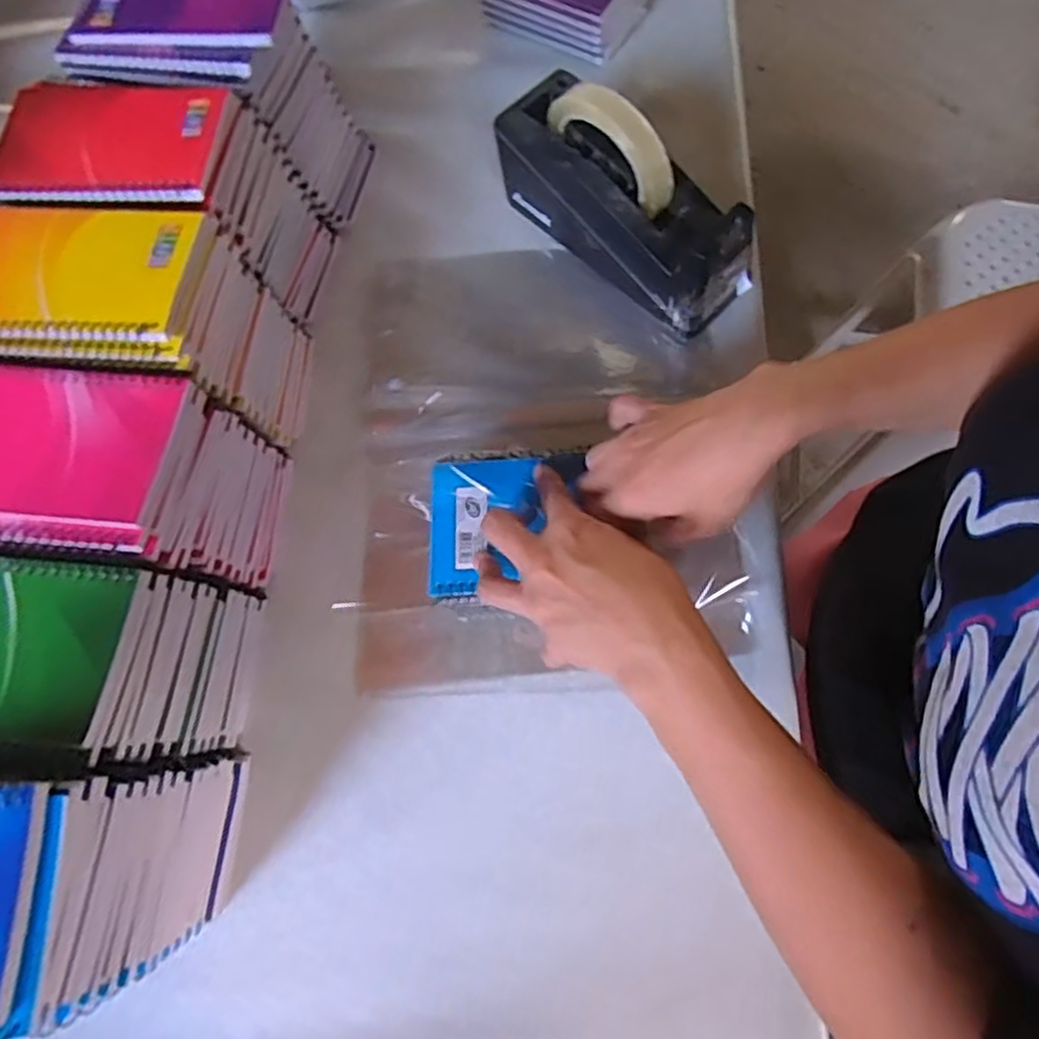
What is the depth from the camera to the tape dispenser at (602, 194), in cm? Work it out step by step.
Edges: (513, 102), (737, 298)
Physical size across the line of sight ~ 22.1 cm
Size in pixels = sqrt((737 - 513)**2 + (298 - 102)**2) = 298 px
Focal length ~ 690 px
Distance from the camera = focal length * physical size / size in pixels = 690 * 22.1 / 298 = 51.2 cm
